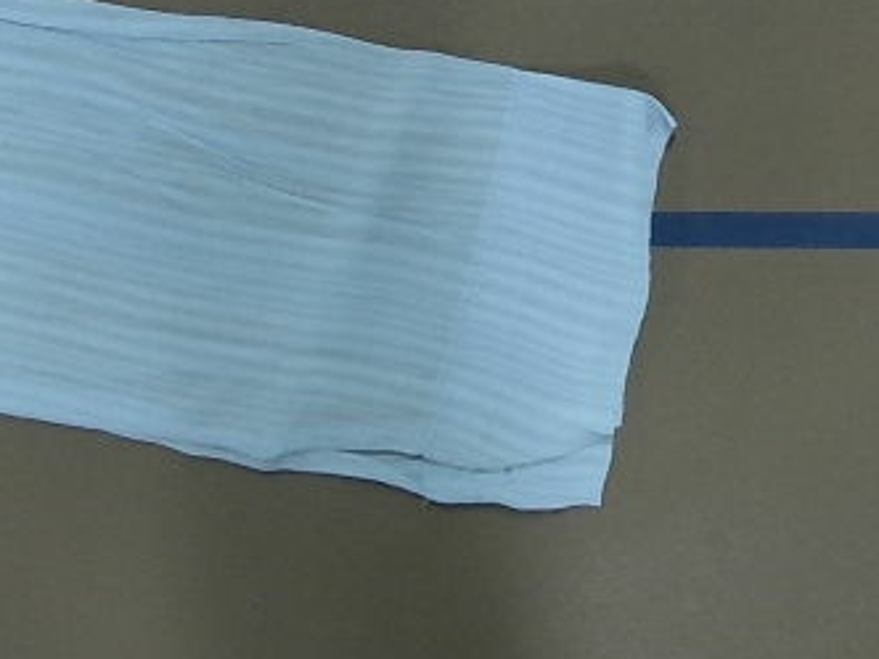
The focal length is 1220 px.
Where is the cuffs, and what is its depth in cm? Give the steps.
Location: (223, 255)
Opposite edges: (97, 428), (186, 16)
Size in the image = √((186 - 97)² + (428 - 16)²) = 422 px
True size ≈ 11.8 cm
Depth = focal length × true size / size in the image = 1220 × 11.8 / 422 = 34.1 cm
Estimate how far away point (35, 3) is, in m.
0.34
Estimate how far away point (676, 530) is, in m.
0.34
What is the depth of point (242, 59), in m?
0.34
